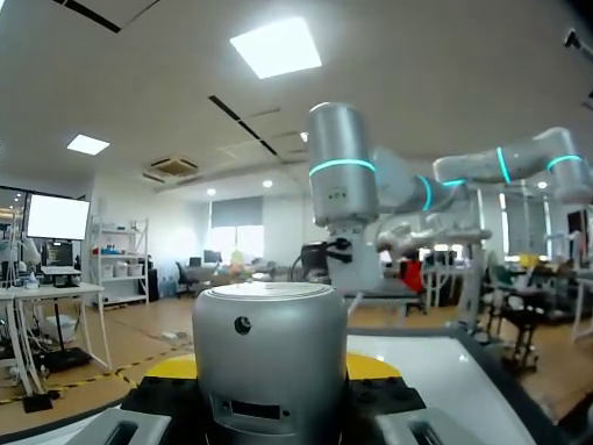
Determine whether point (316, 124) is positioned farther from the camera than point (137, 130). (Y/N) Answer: N
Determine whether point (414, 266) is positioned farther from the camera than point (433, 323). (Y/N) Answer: Y
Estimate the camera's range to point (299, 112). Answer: 2.68m
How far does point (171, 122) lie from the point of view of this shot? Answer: 2.59m
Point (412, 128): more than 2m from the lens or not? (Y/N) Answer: Y
